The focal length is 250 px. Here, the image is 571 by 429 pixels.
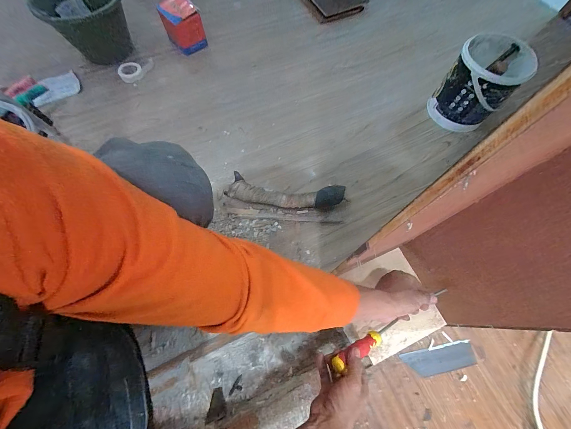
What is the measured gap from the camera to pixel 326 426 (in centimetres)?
34.8

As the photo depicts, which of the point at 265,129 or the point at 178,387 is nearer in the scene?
the point at 178,387

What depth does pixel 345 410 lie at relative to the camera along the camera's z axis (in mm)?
362

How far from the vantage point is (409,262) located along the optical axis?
55.5 centimetres

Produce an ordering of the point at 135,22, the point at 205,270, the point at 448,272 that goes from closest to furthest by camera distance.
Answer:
the point at 205,270, the point at 448,272, the point at 135,22

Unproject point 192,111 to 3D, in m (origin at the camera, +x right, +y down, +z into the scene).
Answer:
(-0.293, -0.323, 0.786)

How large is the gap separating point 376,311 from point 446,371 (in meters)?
0.293

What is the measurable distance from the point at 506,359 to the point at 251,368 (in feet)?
1.834

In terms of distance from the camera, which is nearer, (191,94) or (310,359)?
(310,359)

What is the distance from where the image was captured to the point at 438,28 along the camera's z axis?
0.930 m

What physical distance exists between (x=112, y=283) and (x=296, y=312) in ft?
0.693

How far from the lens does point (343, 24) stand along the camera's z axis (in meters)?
0.940

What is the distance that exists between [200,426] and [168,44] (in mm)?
1112

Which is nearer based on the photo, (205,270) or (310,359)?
(205,270)

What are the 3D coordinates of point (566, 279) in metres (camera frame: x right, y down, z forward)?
(0.322, 0.074, 0.286)

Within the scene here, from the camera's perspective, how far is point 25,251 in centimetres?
13.4

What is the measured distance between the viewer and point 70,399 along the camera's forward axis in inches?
8.32

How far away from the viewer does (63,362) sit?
207 mm

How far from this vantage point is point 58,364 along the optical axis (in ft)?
0.672

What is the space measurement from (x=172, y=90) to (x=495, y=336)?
3.636ft

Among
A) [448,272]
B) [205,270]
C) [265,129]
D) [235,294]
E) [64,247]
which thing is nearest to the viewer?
[64,247]

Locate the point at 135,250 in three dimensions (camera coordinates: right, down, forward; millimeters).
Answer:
(-110, 26, 183)

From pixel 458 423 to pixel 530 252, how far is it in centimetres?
40.5
